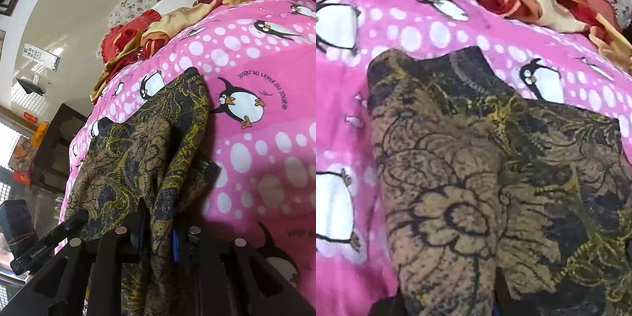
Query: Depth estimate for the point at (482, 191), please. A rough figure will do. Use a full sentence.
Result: From the lens, the point at (482, 191) is about 113 mm away.
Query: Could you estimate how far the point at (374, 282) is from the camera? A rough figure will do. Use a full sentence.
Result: The z-distance from the camera to the point at (374, 282) is 132 mm.
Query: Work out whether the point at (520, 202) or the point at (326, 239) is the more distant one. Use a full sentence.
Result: Of the two, the point at (520, 202) and the point at (326, 239), the farther is the point at (520, 202).
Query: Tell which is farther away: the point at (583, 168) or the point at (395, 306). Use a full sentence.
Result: Between the point at (583, 168) and the point at (395, 306), the one lying at greater depth is the point at (583, 168).
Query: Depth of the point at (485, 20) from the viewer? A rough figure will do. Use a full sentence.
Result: Along the camera's viewing axis, the point at (485, 20) is 288 mm out.
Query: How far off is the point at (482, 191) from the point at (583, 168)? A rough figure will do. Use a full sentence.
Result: The straight-line distance between the point at (583, 168) and the point at (482, 191) is 122 mm.
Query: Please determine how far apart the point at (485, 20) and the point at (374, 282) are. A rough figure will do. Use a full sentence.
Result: The segment joining the point at (485, 20) and the point at (374, 282) has a length of 253 mm.
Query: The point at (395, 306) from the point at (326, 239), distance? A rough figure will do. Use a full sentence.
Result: A straight line from the point at (395, 306) to the point at (326, 239) would be 64 mm long.
